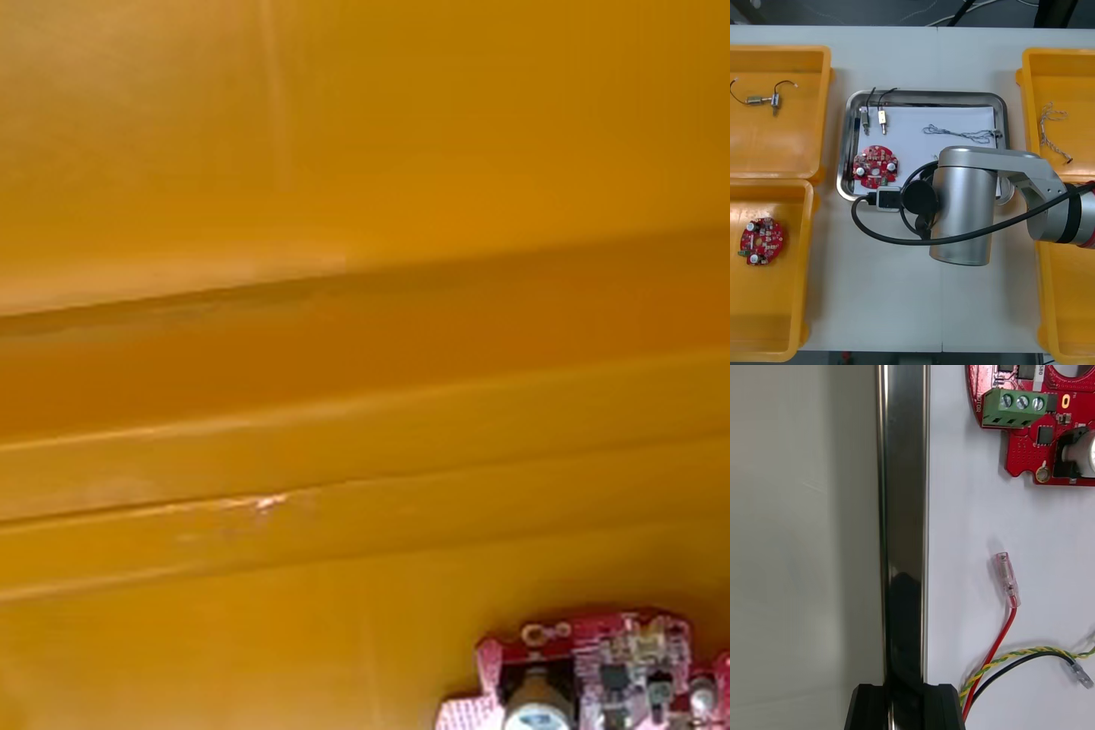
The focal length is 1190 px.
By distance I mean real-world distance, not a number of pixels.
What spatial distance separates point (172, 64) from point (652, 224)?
0.347 feet

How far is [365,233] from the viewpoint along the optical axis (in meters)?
0.253

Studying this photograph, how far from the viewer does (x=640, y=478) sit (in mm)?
201

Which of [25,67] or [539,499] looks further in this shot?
[25,67]

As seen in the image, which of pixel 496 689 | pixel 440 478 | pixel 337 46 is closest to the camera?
pixel 440 478

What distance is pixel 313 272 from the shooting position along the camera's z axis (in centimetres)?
25.6

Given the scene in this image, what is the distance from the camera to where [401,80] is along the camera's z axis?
9.56 inches

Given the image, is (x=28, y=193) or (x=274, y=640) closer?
(x=28, y=193)

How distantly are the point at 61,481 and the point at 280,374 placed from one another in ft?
0.137

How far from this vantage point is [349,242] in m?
0.254

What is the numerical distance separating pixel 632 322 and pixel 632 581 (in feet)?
0.296

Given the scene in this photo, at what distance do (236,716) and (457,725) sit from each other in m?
0.055

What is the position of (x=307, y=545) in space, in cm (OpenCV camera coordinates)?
(-1.0, 3.1, 20.7)

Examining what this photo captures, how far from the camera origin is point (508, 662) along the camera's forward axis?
278 millimetres

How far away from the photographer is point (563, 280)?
0.784ft

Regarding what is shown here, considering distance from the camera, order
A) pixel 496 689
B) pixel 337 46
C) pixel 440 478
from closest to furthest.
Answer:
pixel 440 478 < pixel 337 46 < pixel 496 689

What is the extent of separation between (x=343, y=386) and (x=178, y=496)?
0.112 ft

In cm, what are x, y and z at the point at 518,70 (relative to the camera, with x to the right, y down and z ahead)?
(3.2, -6.1, 24.1)

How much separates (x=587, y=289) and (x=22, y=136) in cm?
12.1

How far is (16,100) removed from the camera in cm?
24.8

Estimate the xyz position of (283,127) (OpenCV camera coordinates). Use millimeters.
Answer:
(-17, -49, 247)

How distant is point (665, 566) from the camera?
27.5 centimetres

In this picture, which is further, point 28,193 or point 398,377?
point 28,193
